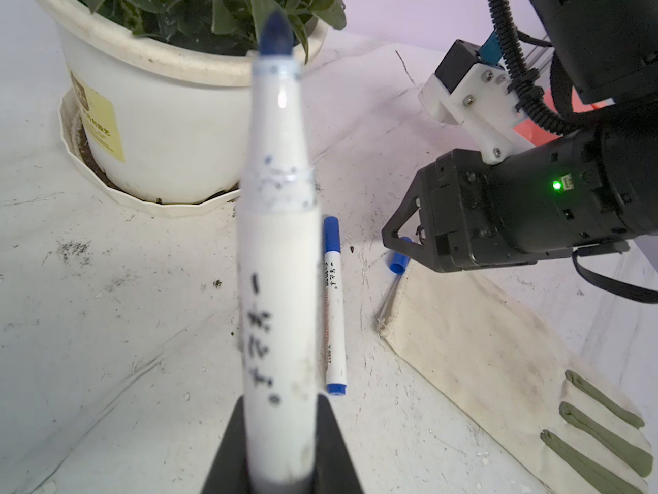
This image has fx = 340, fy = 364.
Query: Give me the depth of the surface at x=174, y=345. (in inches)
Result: 8.6 inches.
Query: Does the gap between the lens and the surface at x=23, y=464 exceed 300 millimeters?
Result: No.
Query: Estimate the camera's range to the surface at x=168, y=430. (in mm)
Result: 199 millimeters.
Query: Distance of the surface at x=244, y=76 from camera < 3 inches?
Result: No.
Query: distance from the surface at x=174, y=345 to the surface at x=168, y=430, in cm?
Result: 4.6 centimeters.
